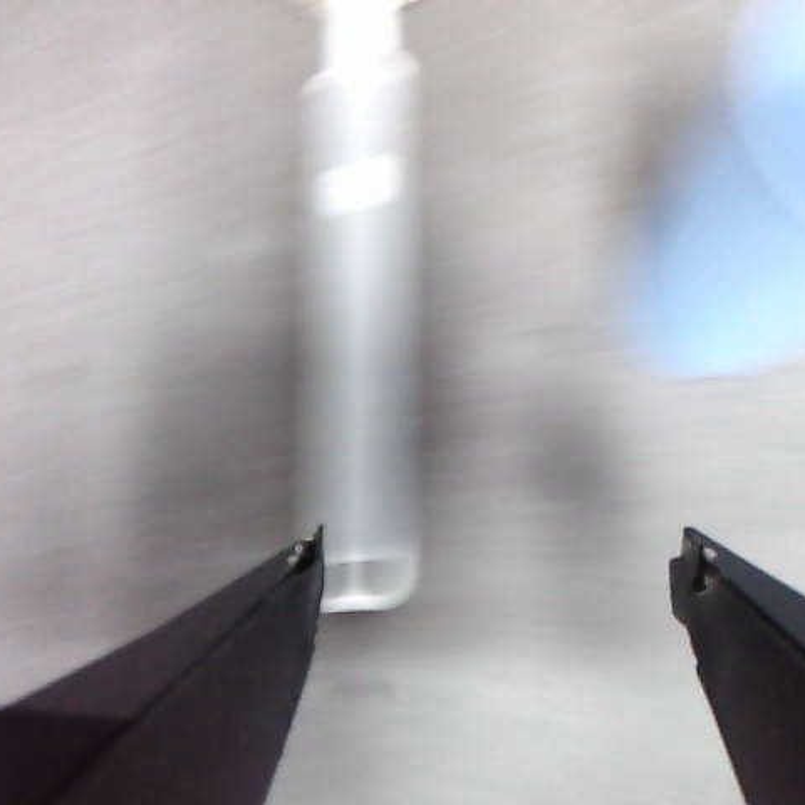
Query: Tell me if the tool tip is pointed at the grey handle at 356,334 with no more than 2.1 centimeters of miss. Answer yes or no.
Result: no
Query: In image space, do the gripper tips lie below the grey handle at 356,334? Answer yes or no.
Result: Yes.
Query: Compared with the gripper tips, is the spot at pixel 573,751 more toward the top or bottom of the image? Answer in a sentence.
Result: The spot at pixel 573,751 is closer to the bottom edge than the gripper tips.
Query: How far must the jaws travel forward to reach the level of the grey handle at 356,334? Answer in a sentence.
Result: Measured along the approach axis, the fingertips are short of the grey handle at 356,334 by 11.7 centimeters.
